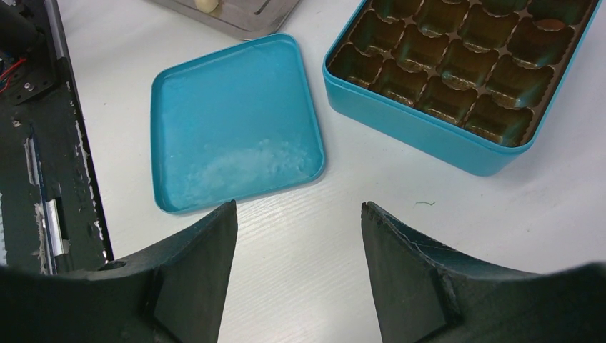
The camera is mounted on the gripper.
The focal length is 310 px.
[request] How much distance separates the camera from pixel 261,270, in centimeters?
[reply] ~29.2 cm
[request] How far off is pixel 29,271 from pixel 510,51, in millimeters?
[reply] ~536 mm
